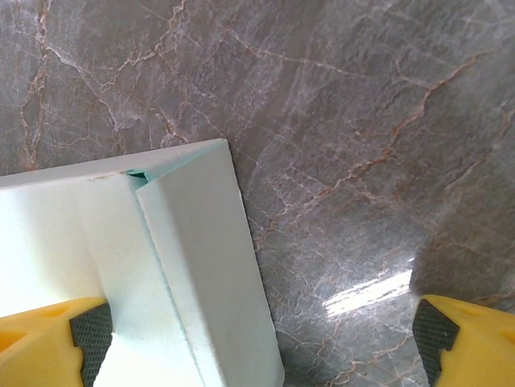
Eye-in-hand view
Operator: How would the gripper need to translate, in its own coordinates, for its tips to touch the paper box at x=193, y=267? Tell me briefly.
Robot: 1.8 cm left, 2.0 cm up and 0.5 cm back to get there.
